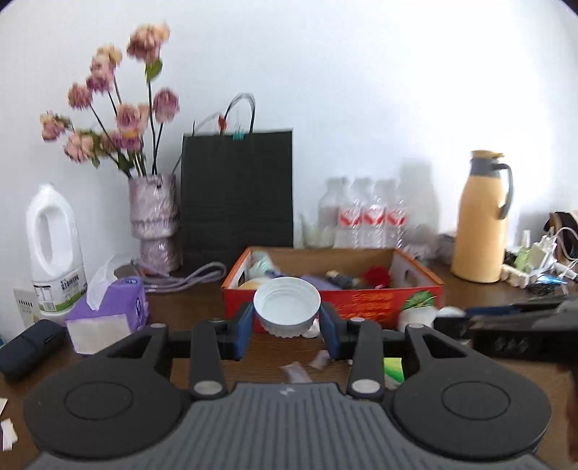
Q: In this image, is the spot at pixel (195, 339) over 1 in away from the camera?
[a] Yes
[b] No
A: a
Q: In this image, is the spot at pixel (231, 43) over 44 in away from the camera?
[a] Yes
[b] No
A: b
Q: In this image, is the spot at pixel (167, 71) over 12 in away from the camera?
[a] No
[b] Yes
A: b
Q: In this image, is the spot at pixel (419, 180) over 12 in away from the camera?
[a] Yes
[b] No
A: a
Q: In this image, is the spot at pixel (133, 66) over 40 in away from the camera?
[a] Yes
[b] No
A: b
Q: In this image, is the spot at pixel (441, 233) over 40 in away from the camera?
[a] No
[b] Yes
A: a
